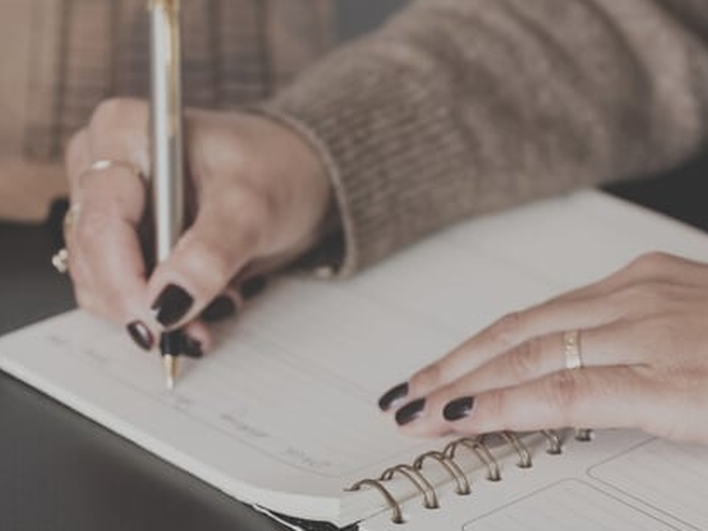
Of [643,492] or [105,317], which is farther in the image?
[105,317]

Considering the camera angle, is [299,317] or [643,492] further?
[299,317]

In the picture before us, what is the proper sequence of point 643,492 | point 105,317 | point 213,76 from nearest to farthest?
point 643,492 < point 105,317 < point 213,76

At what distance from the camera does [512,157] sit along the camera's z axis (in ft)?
2.98

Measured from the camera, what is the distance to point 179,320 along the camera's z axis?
30.4 inches

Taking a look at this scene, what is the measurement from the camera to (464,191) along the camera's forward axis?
888 mm

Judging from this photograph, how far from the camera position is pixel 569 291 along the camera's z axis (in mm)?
815

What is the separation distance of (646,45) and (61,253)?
1.10 ft

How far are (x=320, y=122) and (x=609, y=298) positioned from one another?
0.60ft

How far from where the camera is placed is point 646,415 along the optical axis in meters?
0.71

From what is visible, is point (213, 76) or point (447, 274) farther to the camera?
point (213, 76)

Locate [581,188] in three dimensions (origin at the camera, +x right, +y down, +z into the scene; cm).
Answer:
(12, -4, 94)

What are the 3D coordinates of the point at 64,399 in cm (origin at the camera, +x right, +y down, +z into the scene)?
(-12, 6, 77)

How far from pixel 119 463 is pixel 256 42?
0.38 meters

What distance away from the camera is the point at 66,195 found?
0.91 metres

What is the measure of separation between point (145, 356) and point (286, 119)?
0.15m

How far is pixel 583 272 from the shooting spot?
86 centimetres

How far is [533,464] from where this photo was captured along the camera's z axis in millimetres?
707

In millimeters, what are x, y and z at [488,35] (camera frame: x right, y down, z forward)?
(69, -118, 954)

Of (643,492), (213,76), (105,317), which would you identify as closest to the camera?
(643,492)

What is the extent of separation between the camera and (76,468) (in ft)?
2.40

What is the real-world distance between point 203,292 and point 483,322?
124 mm

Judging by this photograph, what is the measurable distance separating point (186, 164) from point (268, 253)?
0.18 feet
